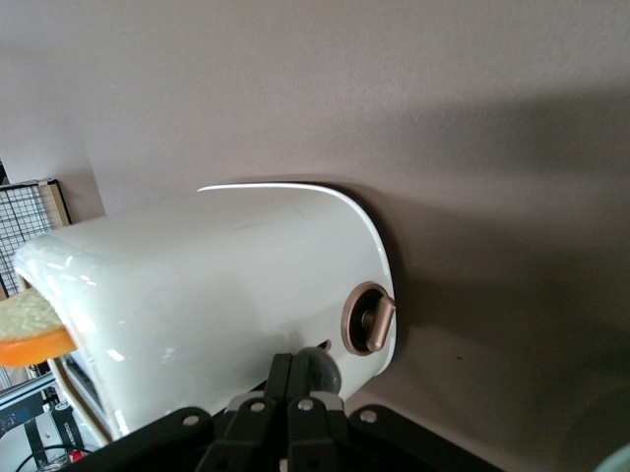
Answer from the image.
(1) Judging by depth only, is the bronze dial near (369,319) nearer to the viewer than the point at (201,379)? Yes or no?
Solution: no
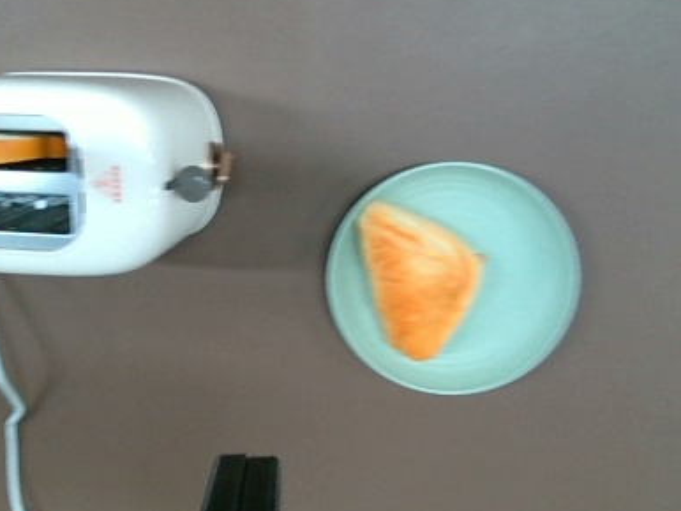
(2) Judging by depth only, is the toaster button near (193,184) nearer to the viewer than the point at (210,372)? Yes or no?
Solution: yes
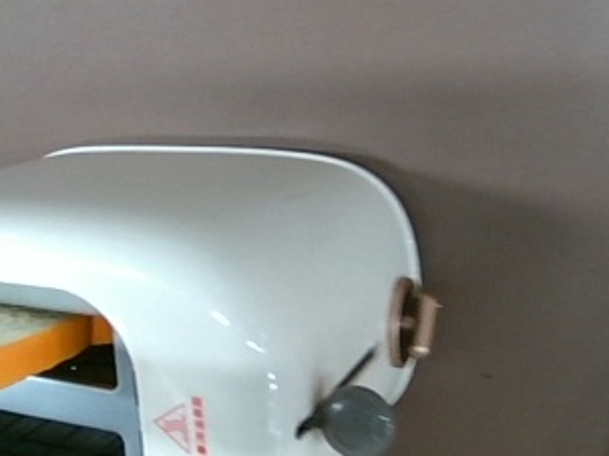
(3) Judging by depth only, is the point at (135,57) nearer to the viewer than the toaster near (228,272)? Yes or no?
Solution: no
